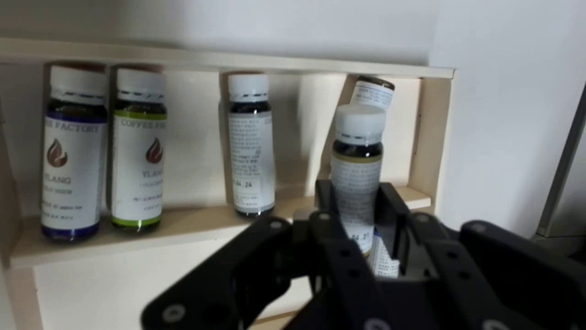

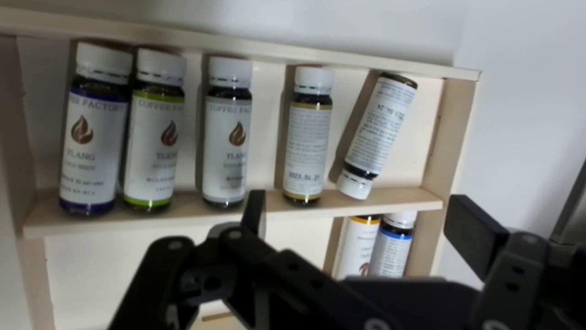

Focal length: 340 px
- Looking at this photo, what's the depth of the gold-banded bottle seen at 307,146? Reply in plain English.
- Approximately 18.9 centimetres.
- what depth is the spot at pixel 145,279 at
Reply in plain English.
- Looks like 9.2 centimetres.
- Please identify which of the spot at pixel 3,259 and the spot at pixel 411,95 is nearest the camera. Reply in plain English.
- Pretty sure it's the spot at pixel 3,259.
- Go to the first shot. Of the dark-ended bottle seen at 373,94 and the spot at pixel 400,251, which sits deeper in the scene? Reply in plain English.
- The dark-ended bottle seen at 373,94 is further away.
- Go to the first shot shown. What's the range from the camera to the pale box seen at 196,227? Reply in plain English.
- Close to 18.4 centimetres.
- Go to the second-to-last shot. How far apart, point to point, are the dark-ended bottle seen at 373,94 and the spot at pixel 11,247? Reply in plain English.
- The distance is about 20.1 centimetres.
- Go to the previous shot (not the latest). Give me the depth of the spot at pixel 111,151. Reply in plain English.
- That's 16.5 centimetres.
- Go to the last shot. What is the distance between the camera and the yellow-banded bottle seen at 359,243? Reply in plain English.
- It's roughly 22.1 centimetres from the lens.
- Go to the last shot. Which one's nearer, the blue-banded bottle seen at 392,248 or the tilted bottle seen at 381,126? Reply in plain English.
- Going with the tilted bottle.
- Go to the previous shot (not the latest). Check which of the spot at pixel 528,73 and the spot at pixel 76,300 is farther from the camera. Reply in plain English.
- The spot at pixel 528,73.
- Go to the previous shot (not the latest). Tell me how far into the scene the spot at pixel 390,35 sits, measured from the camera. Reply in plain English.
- Somewhere near 22.5 centimetres.
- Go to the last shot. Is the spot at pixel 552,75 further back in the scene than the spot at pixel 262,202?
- yes
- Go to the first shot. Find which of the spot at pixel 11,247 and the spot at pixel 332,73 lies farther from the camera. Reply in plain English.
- The spot at pixel 332,73, by depth.
